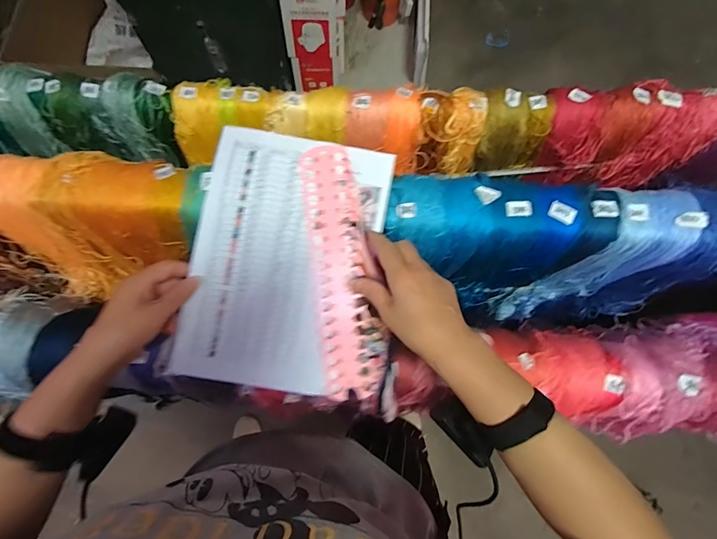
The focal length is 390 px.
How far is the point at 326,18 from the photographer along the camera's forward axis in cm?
98.2

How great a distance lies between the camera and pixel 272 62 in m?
1.084

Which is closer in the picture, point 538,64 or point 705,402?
point 705,402

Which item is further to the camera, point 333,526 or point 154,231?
point 154,231

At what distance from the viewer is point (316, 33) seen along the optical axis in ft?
3.378

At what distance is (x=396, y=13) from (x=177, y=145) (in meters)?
1.118

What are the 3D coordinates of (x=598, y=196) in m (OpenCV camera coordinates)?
(0.297, -0.090, 0.480)

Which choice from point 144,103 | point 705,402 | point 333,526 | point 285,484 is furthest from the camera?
point 144,103

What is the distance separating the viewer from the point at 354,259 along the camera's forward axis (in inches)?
17.88

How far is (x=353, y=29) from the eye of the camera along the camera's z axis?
1394 millimetres

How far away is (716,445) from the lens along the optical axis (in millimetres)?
1375

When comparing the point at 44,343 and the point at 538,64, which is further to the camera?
the point at 538,64

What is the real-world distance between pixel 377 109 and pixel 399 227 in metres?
0.228

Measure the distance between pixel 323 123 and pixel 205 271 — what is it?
0.302 m

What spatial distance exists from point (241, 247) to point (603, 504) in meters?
0.424

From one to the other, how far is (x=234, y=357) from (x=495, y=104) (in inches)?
20.15

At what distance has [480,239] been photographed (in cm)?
47.2

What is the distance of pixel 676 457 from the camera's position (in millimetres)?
1424

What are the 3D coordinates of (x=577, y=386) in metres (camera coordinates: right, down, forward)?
(0.256, 0.136, 0.454)

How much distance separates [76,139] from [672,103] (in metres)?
0.912

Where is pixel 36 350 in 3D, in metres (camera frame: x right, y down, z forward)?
(-0.380, 0.096, 0.457)

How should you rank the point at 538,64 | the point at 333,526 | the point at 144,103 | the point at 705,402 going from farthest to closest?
the point at 538,64, the point at 144,103, the point at 705,402, the point at 333,526

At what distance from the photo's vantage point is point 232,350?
453 mm
